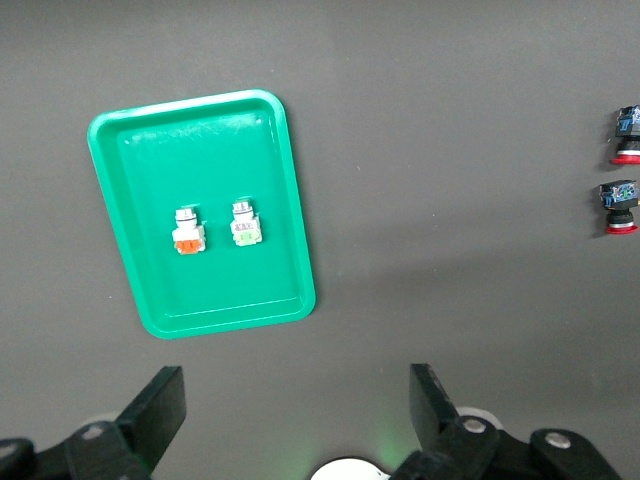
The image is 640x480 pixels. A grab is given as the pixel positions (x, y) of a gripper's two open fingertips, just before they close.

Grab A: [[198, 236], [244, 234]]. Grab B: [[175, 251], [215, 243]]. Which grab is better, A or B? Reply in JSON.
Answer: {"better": "B", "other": "finger_hits_object"}

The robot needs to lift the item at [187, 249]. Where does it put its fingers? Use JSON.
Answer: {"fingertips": [[170, 231], [210, 226]]}

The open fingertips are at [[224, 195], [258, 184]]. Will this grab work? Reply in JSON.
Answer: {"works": false, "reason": "misses"}

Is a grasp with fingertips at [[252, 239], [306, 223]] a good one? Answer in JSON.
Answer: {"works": false, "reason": "finger_hits_object"}

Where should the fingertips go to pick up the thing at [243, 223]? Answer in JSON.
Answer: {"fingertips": [[227, 224], [267, 217]]}

